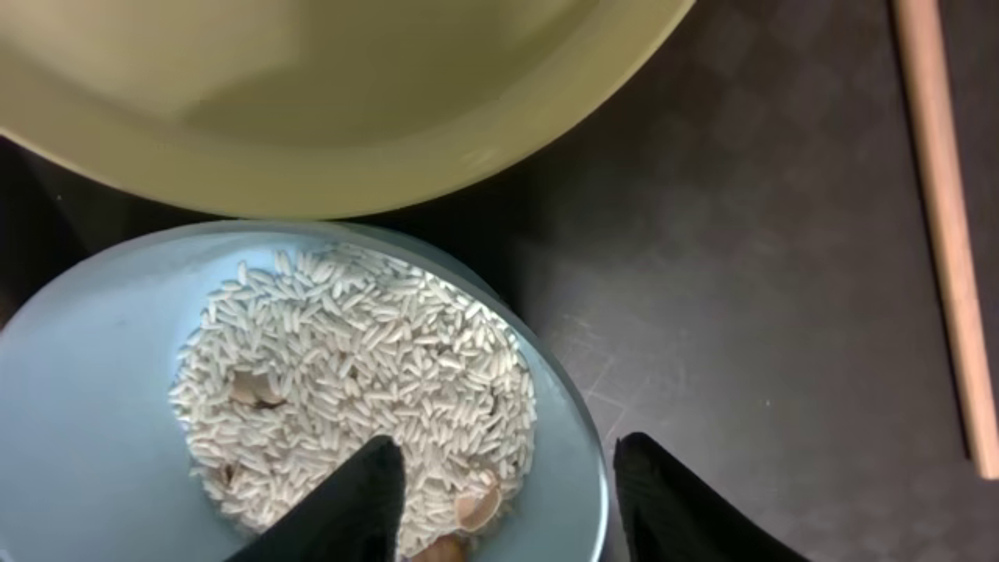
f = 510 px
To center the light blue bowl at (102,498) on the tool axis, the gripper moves 3.6in to the left and 0.9in down.
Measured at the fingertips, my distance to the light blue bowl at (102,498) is 3.7in.
